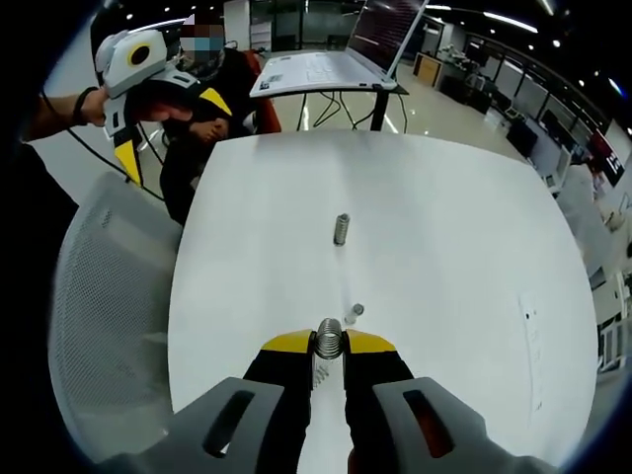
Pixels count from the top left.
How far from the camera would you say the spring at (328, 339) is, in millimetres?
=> 104 mm
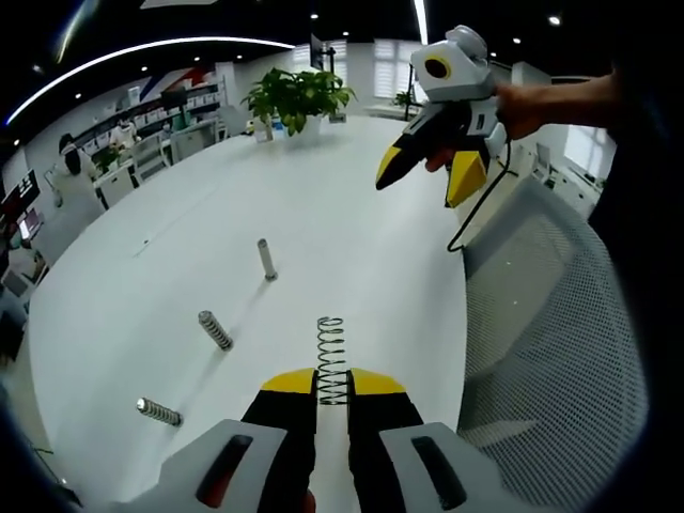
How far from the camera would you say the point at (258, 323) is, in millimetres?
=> 235 mm
